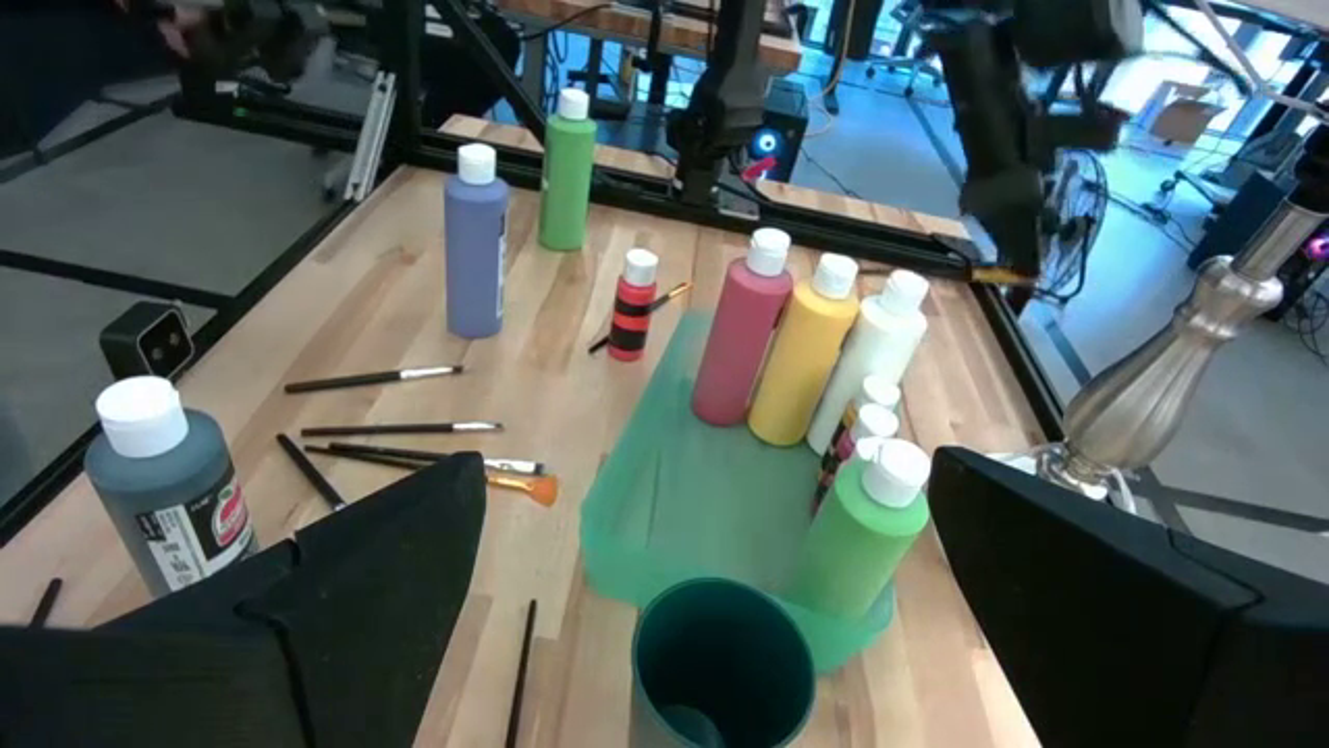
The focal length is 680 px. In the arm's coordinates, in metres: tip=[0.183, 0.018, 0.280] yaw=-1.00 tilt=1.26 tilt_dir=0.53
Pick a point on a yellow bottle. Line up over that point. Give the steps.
Yellow bottle: pixel (819, 314)
Where the gripper would land: below the image
Error right in the image ≈ 0.122 m
Error up in the image ≈ 0.319 m
Image right, in the arm's axes = (cos(yaw), sin(yaw)) = (cos(-1.00), sin(-1.00)) = (0.540, -0.841)
Image up, in the arm's axes = (-sin(yaw), cos(yaw)) = (0.841, 0.540)
Move = error right · image right + error up · image up = 0.122 · (0.540, -0.841) + 0.319 · (0.841, 0.540) = (0.334, 0.070) m
New position = tip + move = (0.183, 0.018) + (0.334, 0.070) = (0.517, 0.088) m
Length of the move = √(0.334² + 0.070²) = 0.341 m
Lined up to begin with (within 0.02 m)? 0.341 ≥ 0.02, so no
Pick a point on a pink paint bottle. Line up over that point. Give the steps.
Pink paint bottle: pixel (758, 283)
Where the gripper would land: below the image
Error right in the image ≈ 0.078 m
Error up in the image ≈ 0.336 m
Image right, in the arm's axes = (cos(yaw), sin(yaw)) = (cos(-1.00), sin(-1.00)) = (0.540, -0.841)
Image up, in the arm's axes = (-sin(yaw), cos(yaw)) = (0.841, 0.540)
Move = error right · image right + error up · image up = 0.078 · (0.540, -0.841) + 0.336 · (0.841, 0.540) = (0.325, 0.116) m
New position = tip + move = (0.183, 0.018) + (0.325, 0.116) = (0.508, 0.134) m
Length of the move = √(0.325² + 0.116²) = 0.345 m
Lined up to begin with (within 0.02 m)? 0.345 ≥ 0.02, so no
